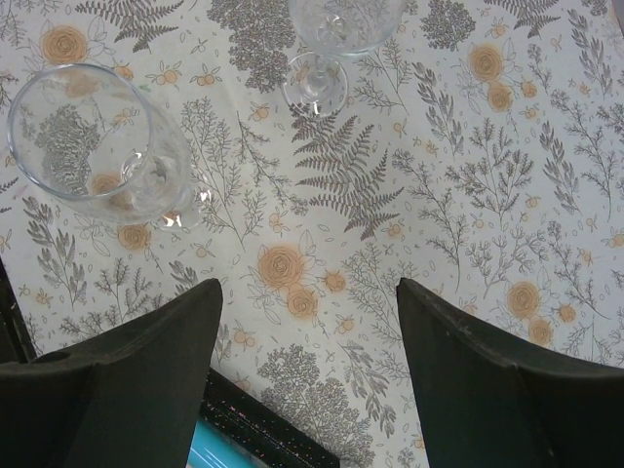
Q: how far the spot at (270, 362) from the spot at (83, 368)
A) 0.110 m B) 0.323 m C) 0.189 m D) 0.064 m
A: B) 0.323 m
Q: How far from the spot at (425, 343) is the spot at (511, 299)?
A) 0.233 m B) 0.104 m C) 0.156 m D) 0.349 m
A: D) 0.349 m
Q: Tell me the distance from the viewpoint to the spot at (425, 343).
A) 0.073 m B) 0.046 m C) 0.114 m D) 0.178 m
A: C) 0.114 m
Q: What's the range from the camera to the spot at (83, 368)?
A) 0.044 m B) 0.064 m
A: B) 0.064 m
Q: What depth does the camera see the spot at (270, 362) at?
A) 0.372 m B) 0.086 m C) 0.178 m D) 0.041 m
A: A) 0.372 m
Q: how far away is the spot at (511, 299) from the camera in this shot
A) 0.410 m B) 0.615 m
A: A) 0.410 m
